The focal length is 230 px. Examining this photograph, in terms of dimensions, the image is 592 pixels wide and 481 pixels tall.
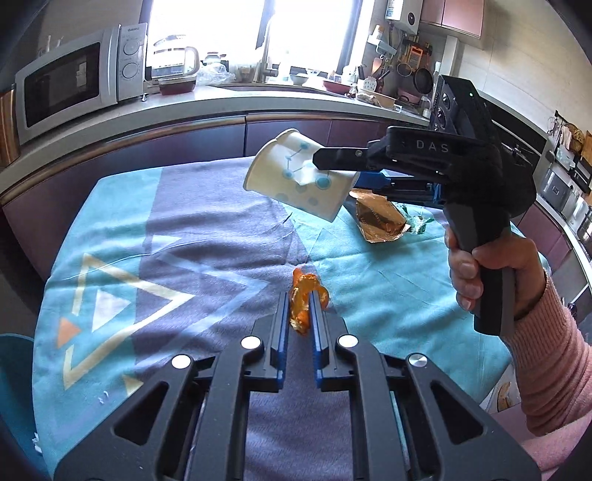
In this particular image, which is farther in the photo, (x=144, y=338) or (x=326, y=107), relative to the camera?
(x=326, y=107)

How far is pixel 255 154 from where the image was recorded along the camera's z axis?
0.624 m

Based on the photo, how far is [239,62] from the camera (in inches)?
30.27

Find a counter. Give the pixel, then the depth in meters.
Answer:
[207, 107], 0.447 meters

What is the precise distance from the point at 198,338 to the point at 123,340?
0.213 feet

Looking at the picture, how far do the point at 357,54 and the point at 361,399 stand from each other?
1.903 meters

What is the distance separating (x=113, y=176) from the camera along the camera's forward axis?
0.917 ft

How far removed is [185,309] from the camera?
0.161 meters

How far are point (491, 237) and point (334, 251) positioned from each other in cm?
16.0

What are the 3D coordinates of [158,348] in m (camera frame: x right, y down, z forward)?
(-0.103, 0.080, 0.130)

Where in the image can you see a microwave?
[74,85]

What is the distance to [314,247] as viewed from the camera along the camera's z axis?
243mm

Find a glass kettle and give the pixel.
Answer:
(174, 61)

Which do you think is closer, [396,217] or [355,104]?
[396,217]

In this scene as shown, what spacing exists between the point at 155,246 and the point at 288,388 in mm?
180

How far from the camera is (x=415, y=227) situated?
287 millimetres

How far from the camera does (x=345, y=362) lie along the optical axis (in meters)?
0.072

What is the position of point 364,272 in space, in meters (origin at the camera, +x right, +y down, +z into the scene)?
(0.069, 0.034, 0.228)

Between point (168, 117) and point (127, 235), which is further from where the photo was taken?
point (168, 117)

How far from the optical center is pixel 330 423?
0.116 meters
